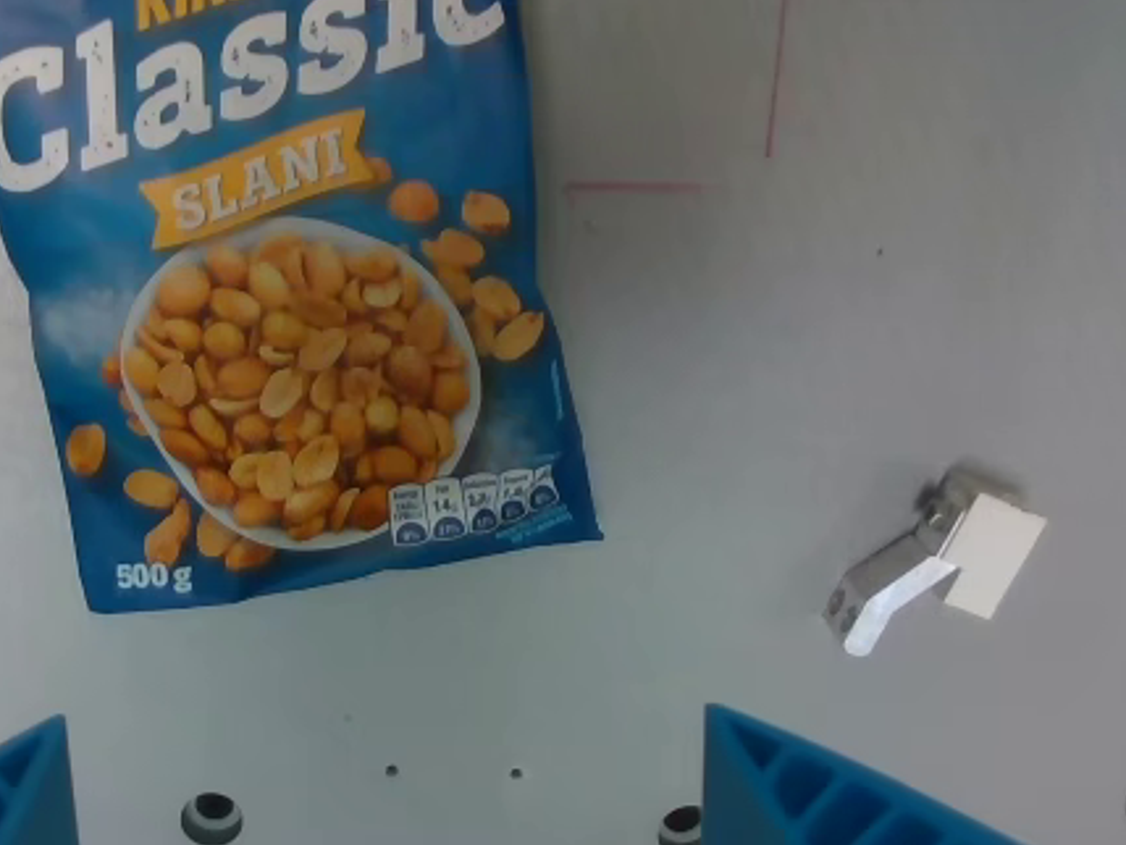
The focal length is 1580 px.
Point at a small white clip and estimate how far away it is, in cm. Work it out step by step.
Pixel: (935, 562)
Edges: (859, 657), (1017, 488)
Size in pixels = sqrt((1017 - 859)^2 + (657 - 488)^2) = 231 px
True size ≈ 5.8 cm
Depth = focal length * true size / size in pixels = 1580 * 5.8 / 231 = 39.7 cm
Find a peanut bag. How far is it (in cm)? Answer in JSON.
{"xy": [287, 308], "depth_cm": 36.3}
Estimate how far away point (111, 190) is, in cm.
35.6
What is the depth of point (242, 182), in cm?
35.1
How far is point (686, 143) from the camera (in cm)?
38.1
